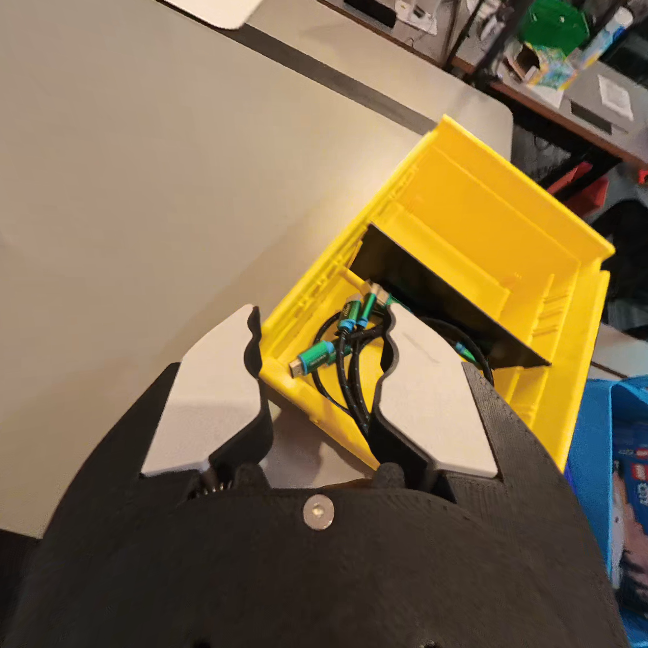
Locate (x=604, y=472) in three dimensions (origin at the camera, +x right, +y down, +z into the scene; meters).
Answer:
(0.455, 0.241, 0.440)

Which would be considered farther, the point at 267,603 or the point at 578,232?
the point at 578,232

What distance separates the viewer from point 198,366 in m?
0.089

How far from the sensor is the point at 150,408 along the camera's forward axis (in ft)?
0.245

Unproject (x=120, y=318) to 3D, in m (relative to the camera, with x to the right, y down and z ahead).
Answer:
(-0.177, -0.005, 0.236)

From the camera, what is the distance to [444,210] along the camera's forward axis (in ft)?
1.066

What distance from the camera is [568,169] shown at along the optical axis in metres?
1.711

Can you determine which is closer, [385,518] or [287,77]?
[385,518]

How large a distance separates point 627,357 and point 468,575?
1334 mm

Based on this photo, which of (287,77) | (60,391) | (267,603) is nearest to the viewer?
(267,603)

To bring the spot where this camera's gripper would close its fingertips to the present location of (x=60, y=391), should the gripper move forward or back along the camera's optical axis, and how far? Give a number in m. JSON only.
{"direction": "forward", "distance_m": 0.066}

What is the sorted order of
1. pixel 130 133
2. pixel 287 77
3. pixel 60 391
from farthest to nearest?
pixel 287 77 → pixel 130 133 → pixel 60 391

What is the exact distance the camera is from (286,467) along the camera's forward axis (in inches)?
9.16

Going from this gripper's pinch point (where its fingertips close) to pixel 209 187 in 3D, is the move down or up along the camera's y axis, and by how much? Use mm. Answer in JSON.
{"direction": "up", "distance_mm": 140}

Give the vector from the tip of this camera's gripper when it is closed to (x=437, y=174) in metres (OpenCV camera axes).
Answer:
(0.127, -0.157, 0.157)

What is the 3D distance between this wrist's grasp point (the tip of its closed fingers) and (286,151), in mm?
289

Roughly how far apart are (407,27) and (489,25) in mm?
393

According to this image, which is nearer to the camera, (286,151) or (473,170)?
(473,170)

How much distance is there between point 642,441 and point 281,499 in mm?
858

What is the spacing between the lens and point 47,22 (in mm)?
310

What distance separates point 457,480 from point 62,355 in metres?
0.286

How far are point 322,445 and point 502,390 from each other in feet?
0.582

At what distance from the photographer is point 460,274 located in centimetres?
34.1

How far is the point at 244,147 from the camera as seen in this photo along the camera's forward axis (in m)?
0.326

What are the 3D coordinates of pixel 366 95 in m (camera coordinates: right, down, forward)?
(0.064, -0.347, 0.412)

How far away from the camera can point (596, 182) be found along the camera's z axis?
6.864 ft
